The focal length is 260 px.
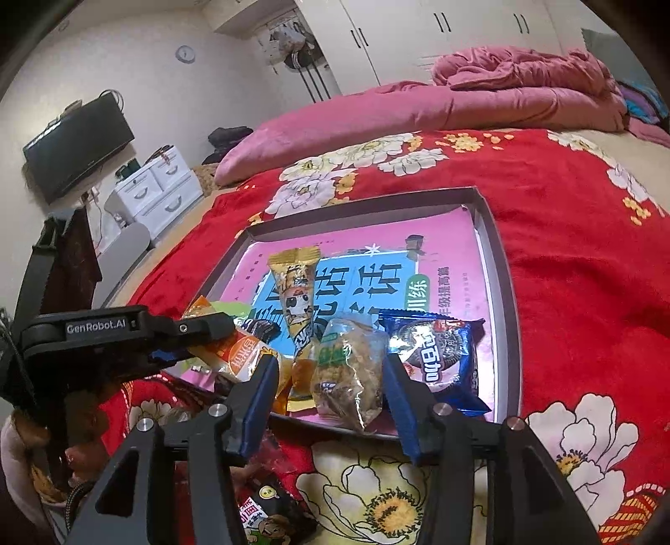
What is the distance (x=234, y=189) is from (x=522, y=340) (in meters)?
0.842

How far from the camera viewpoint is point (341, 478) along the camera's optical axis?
0.121m

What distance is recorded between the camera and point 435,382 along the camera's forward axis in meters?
0.119

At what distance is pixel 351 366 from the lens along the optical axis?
127 millimetres

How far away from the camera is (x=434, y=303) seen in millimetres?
183

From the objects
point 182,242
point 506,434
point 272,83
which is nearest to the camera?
point 506,434

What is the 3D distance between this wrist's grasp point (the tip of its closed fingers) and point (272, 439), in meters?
0.066

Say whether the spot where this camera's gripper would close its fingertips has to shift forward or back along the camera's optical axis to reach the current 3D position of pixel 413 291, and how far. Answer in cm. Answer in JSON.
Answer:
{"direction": "forward", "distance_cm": 7.0}

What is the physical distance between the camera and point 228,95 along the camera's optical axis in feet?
6.327

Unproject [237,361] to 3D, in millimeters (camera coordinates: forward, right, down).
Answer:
(164, -65, 47)

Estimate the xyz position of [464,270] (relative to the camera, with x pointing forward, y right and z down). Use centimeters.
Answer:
(18.8, 10.7, -1.9)

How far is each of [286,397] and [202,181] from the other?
180.0cm

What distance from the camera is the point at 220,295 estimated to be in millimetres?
301

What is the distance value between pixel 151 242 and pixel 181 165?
0.572 m

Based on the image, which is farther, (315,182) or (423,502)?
(315,182)

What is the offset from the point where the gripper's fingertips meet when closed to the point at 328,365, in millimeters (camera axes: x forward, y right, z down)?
(4, -3, 2)

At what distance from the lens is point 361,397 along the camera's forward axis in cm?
11.7

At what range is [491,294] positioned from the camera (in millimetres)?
163

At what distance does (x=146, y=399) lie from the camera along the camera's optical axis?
0.701 feet

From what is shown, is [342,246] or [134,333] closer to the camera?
[134,333]

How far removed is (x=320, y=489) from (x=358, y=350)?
0.295 ft

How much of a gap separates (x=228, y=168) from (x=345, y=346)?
0.854m

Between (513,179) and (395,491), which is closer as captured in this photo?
(395,491)

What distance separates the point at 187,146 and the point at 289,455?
2.371 m

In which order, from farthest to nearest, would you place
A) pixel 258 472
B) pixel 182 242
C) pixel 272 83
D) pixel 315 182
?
1. pixel 272 83
2. pixel 182 242
3. pixel 315 182
4. pixel 258 472

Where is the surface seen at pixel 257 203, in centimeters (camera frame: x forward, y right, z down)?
(48.0, -15.0, -18.2)

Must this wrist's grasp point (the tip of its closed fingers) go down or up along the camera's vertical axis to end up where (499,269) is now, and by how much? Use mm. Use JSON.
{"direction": "up", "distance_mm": 54}
